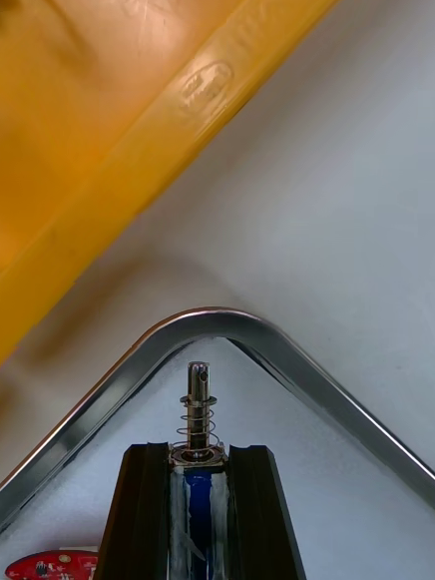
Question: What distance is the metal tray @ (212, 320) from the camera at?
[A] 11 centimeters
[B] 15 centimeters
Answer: B

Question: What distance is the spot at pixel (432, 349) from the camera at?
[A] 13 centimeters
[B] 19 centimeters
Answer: B

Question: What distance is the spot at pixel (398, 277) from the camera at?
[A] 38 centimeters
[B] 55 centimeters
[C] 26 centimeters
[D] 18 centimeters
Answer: D

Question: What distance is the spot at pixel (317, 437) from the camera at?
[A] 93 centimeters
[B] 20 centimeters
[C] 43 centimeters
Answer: B

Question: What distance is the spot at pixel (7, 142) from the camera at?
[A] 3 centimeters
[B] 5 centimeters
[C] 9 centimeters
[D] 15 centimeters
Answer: D

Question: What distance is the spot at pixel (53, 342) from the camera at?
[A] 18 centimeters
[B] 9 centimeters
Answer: A

